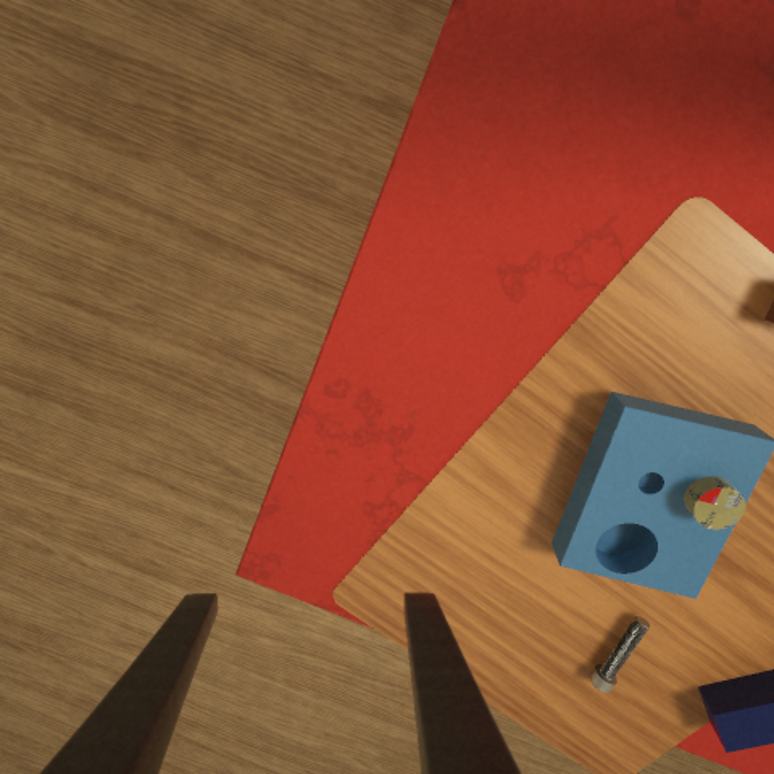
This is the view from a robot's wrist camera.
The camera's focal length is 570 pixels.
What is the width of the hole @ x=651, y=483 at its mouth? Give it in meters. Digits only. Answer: 0.017
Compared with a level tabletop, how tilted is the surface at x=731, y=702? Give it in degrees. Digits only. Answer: 89
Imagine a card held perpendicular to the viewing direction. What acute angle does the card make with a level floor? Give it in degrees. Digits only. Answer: 20
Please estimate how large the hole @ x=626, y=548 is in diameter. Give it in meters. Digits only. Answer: 0.042
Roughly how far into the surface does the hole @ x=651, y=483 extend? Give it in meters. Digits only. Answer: 0.010
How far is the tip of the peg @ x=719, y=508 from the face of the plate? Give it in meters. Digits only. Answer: 0.015
